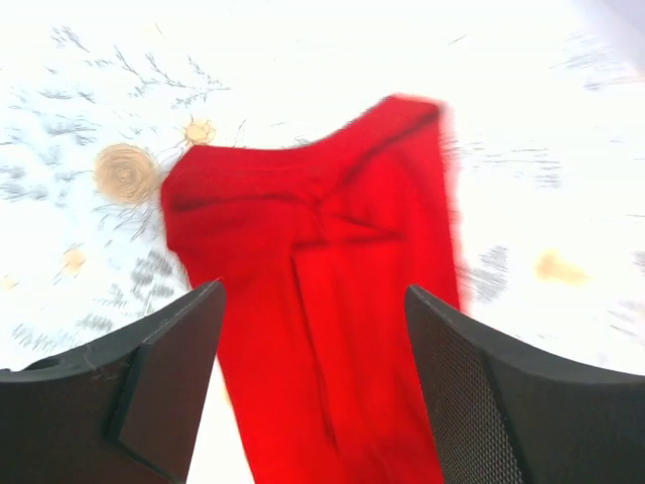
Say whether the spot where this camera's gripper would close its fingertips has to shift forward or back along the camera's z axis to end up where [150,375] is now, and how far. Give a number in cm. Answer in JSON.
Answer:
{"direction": "back", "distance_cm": 6.3}

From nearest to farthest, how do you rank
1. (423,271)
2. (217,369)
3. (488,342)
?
(488,342), (217,369), (423,271)

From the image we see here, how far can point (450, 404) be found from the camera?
0.097 meters

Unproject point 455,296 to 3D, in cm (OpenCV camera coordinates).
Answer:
(12.2, 4.5, 34.4)

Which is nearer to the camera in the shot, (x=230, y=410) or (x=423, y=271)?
(x=230, y=410)

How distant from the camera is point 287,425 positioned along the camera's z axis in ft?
1.040

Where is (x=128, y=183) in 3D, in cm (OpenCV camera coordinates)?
(-12.3, -4.2, 26.0)

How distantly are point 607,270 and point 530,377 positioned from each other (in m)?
0.408

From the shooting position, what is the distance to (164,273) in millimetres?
277

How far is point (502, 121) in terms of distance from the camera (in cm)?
32.3

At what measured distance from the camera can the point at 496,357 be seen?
0.079 meters

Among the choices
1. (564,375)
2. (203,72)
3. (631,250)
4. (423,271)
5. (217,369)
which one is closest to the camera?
(564,375)

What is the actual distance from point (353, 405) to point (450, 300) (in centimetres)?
12.2

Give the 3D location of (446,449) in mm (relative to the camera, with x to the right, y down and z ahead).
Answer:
(34, 53, 102)

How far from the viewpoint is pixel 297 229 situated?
295 millimetres

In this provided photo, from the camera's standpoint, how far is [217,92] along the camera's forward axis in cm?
26.4

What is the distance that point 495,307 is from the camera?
35.7 centimetres

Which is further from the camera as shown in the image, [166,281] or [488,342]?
[166,281]

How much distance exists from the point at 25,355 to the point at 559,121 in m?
0.451

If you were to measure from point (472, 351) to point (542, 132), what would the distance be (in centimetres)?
32.1

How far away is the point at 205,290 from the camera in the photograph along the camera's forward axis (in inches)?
5.26

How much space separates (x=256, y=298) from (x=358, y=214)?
0.330 ft

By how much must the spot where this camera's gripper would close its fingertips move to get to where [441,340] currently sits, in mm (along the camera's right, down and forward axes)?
(35, 7, -45)

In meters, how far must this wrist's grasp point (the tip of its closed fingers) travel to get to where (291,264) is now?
0.149

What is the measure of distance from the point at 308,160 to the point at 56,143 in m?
0.163

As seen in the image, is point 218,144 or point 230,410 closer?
point 218,144

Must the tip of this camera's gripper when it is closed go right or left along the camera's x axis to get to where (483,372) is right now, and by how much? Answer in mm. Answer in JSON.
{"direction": "right", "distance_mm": 35}
